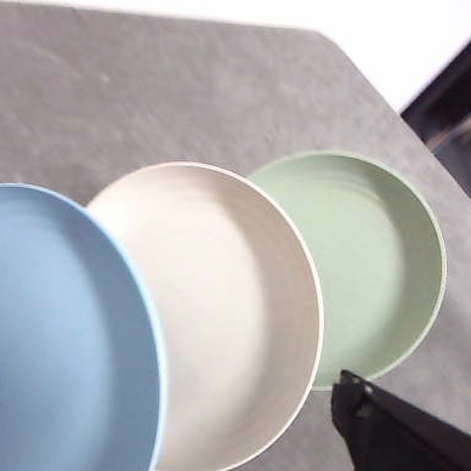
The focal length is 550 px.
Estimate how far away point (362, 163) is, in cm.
45.8
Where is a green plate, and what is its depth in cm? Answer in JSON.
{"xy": [372, 233], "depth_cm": 46.8}
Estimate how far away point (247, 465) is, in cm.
44.2
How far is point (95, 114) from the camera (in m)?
0.609
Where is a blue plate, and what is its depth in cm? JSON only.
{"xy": [7, 285], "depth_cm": 31.8}
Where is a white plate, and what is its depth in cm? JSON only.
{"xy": [223, 261], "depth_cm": 36.6}
